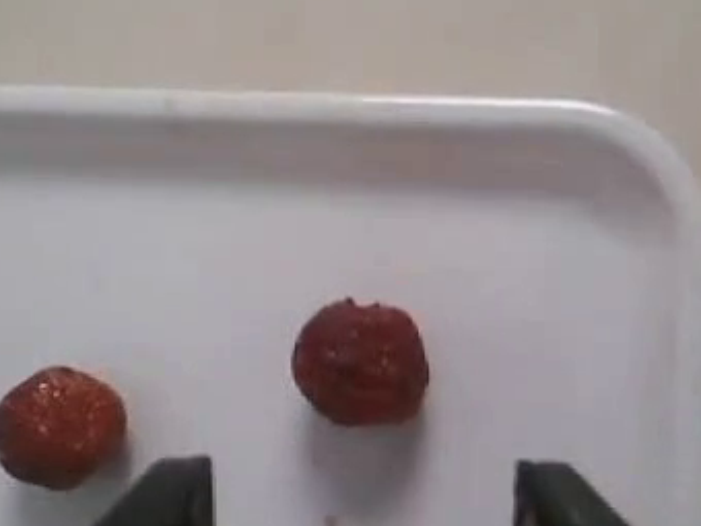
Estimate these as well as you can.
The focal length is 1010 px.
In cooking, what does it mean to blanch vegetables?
Boil briefly, then cool in ice water
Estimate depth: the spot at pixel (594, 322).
0.208 metres
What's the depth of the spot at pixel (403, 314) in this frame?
0.203 metres
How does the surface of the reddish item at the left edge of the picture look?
Wrinkled and shiny
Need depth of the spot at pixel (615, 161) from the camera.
0.210 metres
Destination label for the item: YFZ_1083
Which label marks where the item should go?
The item should go to the place labelled YFZ_1083.
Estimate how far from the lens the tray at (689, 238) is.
0.206 metres
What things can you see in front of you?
I can see two round reddish fruits, a white tray, a beige surface behind it, and the dark tips of my gripper.
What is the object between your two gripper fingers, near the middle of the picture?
It is a small, round, dark red fruit that looks like a dried red date.
